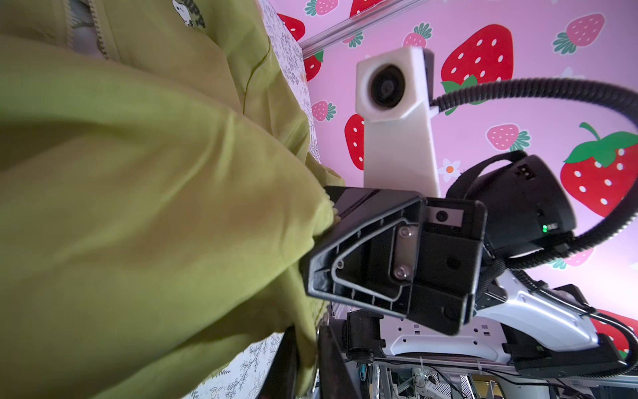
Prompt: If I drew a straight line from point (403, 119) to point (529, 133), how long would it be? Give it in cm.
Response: 69.7

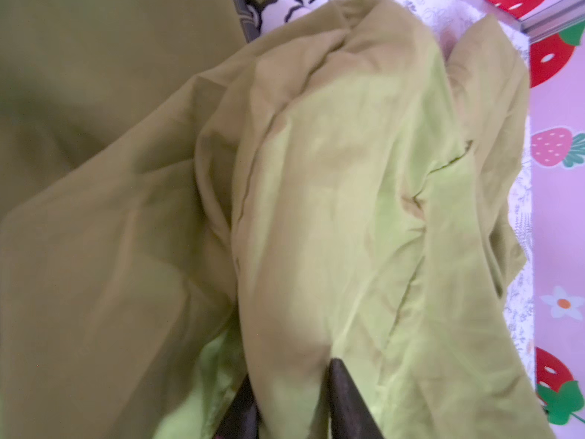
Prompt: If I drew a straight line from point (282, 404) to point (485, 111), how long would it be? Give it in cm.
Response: 29.6

